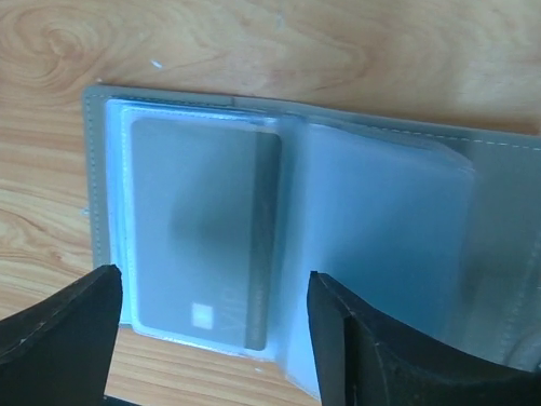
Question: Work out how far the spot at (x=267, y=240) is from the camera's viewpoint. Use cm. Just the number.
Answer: 16.1

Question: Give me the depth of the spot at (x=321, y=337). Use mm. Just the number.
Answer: 125

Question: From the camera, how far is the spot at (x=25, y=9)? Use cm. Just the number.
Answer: 16.9

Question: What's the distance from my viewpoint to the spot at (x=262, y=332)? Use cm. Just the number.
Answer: 17.5

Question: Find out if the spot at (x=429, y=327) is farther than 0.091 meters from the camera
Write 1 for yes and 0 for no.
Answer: 1

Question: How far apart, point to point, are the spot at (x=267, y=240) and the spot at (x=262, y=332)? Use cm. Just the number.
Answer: 3.8

